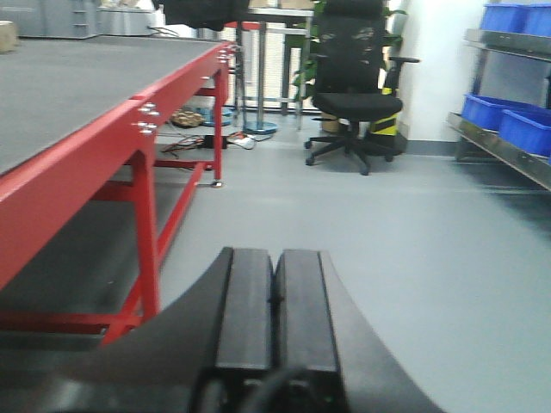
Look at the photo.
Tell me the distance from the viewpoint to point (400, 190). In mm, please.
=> Roughly 2546 mm.
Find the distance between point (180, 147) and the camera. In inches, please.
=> 123.5 in from the camera.
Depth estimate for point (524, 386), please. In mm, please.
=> It's about 1228 mm away.
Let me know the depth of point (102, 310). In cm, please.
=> It's 145.8 cm away.
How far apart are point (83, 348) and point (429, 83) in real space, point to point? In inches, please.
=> ~106.0 in
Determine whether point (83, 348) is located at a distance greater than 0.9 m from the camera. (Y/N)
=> Y
